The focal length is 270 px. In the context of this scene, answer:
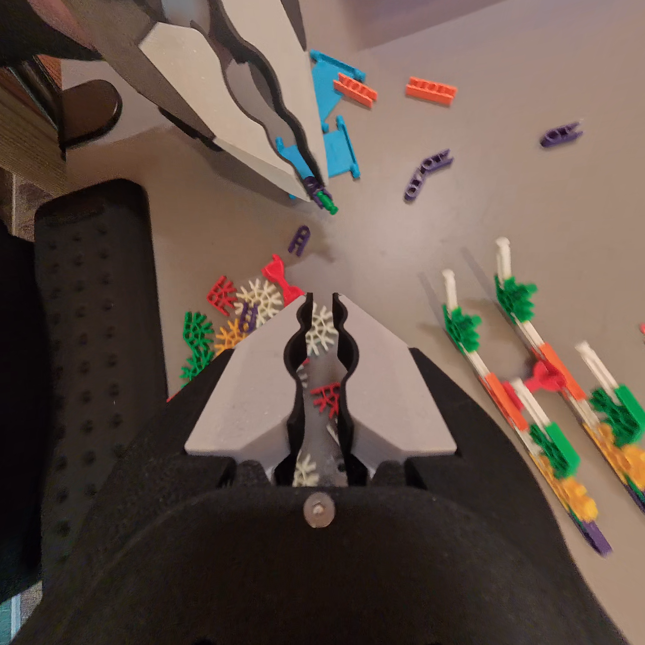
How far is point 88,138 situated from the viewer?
10.35 inches

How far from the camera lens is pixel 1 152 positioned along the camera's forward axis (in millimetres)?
436

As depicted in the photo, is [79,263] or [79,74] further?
[79,74]

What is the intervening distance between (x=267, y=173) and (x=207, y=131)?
1.41 inches

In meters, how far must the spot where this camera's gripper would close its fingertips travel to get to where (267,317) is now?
0.074

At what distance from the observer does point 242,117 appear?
0.459 feet

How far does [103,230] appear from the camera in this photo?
22.1 centimetres

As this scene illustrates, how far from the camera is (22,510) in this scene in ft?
0.611

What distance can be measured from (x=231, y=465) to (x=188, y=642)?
0.088ft

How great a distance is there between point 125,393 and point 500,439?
0.754 feet

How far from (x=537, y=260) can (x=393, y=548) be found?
8.46 inches

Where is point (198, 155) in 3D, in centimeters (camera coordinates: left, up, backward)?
(11.1, 15.0, -24.3)

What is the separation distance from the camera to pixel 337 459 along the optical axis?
18.8 cm

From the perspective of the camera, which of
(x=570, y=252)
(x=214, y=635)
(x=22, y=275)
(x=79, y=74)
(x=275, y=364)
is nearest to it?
(x=214, y=635)

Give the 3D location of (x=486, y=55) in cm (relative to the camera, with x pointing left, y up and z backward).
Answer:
(-13.1, 21.3, -21.6)

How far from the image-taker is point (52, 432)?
200 mm

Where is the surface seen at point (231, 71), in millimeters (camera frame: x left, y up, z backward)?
(85, 233, -252)

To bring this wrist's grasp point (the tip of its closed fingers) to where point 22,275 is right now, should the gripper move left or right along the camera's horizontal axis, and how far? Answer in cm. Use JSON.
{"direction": "left", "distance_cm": 23.9}

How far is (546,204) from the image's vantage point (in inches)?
7.59

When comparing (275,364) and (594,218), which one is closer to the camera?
(275,364)

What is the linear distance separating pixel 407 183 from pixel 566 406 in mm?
189

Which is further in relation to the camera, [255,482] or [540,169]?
[540,169]

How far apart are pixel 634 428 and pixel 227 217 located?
293 mm

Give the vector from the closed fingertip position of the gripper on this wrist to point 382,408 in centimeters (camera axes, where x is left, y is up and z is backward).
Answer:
(-1.6, -3.8, 7.9)

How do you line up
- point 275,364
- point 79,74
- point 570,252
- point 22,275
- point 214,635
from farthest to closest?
point 79,74 → point 22,275 → point 570,252 → point 275,364 → point 214,635

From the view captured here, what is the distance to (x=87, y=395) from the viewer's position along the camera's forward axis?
20.0cm

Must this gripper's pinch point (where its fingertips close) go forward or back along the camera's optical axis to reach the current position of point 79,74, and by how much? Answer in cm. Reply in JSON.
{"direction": "forward", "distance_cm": 12.5}
